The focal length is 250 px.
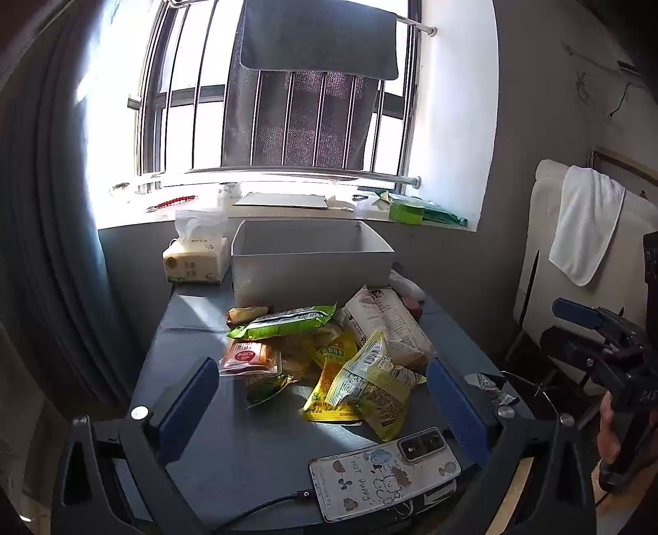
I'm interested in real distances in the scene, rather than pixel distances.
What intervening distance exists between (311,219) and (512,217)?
0.749 metres

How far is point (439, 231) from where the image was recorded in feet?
2.311

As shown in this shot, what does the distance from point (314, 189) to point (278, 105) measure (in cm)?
38.7

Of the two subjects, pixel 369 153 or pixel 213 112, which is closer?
pixel 213 112

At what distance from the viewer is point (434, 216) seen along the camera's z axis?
759 millimetres

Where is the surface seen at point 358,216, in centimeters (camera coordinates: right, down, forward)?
(9.5, -18.5, 66.7)

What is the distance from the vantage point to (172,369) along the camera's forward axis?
30.0 centimetres

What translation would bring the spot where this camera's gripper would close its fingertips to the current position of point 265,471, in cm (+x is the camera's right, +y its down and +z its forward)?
(-6.0, 15.7, 7.3)

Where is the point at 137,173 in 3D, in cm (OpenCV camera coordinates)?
(-80.2, -48.2, 79.0)

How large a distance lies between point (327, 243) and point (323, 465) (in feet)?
1.624

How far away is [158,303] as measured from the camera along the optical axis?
1.980 feet

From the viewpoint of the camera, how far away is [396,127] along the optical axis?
3.257 ft

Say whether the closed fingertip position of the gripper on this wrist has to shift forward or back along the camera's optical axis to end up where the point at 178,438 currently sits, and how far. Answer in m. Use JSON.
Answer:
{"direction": "back", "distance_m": 0.067}

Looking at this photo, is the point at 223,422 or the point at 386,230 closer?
the point at 223,422

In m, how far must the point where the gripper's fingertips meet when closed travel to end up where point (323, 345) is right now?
0.205

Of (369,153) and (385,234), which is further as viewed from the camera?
(369,153)

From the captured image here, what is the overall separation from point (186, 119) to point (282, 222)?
0.717 metres

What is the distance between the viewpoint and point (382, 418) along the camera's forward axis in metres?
0.250

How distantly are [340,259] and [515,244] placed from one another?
2.723 ft

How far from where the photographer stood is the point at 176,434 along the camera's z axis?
6.2 centimetres

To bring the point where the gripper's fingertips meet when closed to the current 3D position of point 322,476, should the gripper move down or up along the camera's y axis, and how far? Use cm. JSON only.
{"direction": "down", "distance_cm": 15.4}

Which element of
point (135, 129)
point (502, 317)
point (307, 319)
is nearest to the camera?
point (307, 319)

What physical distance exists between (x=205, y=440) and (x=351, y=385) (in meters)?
0.177

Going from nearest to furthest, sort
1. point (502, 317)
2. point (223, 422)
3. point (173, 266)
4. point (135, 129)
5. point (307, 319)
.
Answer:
point (223, 422) < point (307, 319) < point (173, 266) < point (135, 129) < point (502, 317)

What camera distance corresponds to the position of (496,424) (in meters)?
0.061

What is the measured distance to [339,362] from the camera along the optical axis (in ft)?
1.021

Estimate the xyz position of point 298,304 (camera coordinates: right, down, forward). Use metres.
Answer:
(-0.044, 0.034, 0.441)
